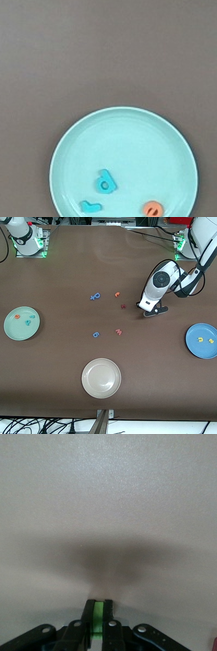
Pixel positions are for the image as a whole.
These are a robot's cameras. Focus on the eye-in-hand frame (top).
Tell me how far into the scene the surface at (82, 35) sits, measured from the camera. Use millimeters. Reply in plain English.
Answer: About 590 mm.
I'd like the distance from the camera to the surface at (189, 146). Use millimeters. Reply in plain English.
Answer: I'd estimate 589 mm.
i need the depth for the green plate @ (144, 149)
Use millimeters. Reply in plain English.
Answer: That's 588 mm.
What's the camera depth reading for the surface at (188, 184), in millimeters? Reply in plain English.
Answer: Maybe 577 mm.
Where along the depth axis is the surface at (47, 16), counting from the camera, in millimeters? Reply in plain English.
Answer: Somewhere near 591 mm.
